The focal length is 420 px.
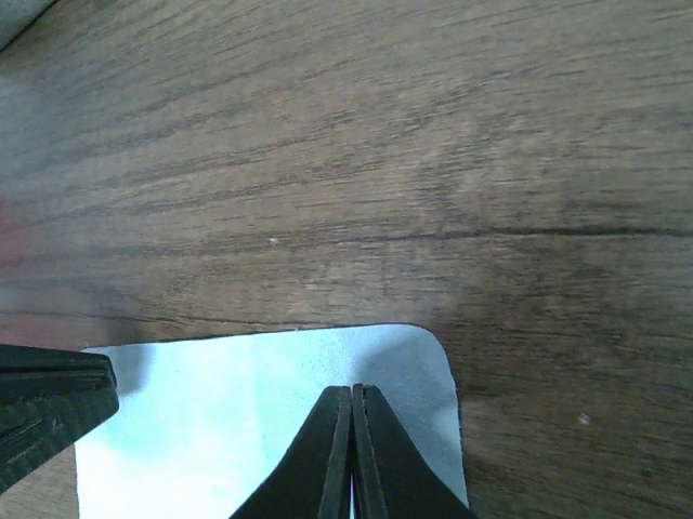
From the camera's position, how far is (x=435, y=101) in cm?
9.3

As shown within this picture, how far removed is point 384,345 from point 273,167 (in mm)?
55

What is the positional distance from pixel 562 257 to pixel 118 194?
0.138m

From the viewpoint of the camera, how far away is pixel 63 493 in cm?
15.6

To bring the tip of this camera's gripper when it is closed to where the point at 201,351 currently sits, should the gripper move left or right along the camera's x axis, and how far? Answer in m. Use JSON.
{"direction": "left", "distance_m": 0.044}

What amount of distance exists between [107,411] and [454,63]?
0.135 metres

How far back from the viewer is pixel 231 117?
0.398ft

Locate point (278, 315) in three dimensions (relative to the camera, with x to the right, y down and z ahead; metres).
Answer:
(-0.017, 0.015, 0.112)

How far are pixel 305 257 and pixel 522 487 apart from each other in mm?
69

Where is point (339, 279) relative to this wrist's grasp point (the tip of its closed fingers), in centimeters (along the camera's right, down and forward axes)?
(-0.3, -3.0, 0.8)

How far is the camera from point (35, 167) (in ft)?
0.563

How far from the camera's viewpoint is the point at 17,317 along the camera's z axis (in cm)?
17.6

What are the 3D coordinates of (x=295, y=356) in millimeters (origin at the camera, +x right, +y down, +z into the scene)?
(-13, 25, 109)

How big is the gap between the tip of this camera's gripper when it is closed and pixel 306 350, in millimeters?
20

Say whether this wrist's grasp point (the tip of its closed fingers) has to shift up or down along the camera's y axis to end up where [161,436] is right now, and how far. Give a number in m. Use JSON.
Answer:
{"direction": "down", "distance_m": 0.021}

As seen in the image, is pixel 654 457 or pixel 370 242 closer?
pixel 654 457

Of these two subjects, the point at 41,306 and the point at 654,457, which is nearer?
the point at 654,457

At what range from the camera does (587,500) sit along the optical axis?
0.077 meters

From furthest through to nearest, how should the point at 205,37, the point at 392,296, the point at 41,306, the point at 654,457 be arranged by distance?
the point at 41,306 → the point at 205,37 → the point at 392,296 → the point at 654,457

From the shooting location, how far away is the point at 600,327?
0.077 meters

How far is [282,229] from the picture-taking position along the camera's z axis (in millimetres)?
112

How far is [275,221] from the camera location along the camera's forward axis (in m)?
0.113

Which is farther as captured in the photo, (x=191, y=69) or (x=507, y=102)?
(x=191, y=69)

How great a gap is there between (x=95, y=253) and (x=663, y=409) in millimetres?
167

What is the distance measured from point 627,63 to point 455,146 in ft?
0.109

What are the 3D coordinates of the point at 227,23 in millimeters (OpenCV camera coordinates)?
(-34, -69, 123)

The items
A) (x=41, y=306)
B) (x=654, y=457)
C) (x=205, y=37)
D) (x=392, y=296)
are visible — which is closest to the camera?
(x=654, y=457)
